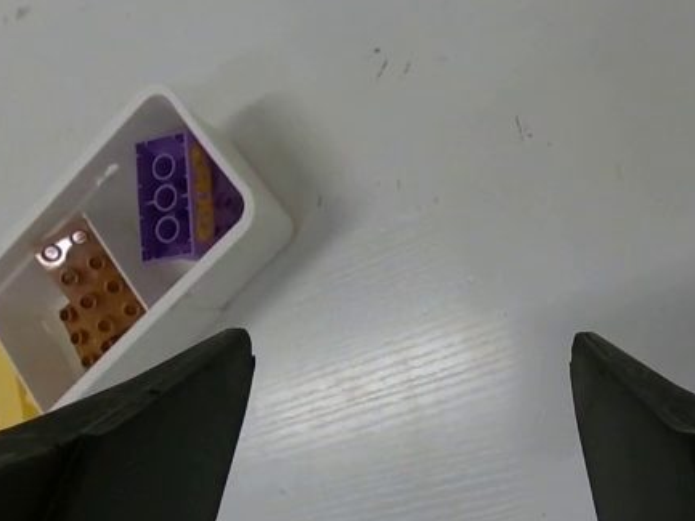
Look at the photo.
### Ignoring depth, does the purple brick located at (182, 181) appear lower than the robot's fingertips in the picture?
No

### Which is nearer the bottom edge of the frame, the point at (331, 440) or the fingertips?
The point at (331, 440)

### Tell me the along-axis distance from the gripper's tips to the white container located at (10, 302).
Around 0.133 m

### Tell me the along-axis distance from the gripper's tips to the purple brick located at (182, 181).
Around 0.152 m

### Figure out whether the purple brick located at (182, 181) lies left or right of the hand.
Left

